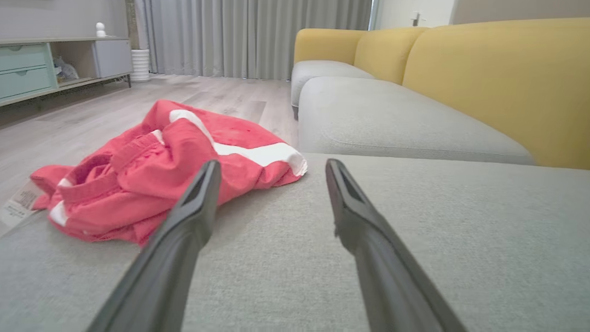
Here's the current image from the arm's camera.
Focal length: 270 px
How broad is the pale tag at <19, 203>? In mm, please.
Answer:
About 29 mm
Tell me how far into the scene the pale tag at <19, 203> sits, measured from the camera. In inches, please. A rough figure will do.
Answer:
About 12 in
